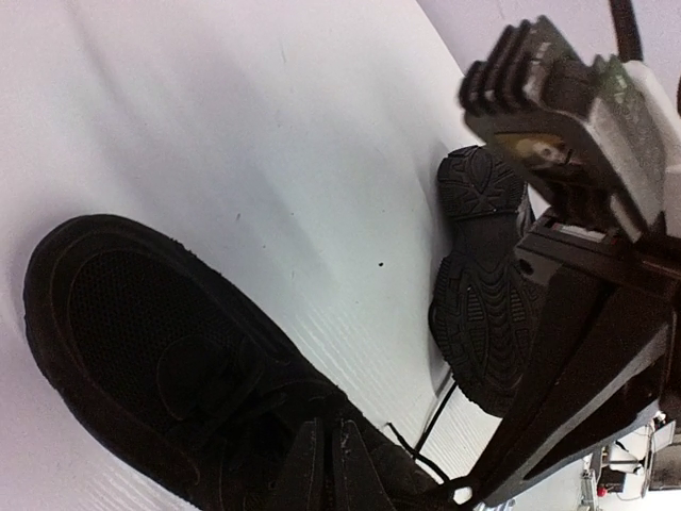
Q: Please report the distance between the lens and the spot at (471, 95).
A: 6.4 cm
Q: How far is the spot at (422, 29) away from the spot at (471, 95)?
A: 51.0 cm
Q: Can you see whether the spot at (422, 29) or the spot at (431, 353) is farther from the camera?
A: the spot at (422, 29)
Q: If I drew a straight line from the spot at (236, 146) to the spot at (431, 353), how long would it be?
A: 23.6 cm
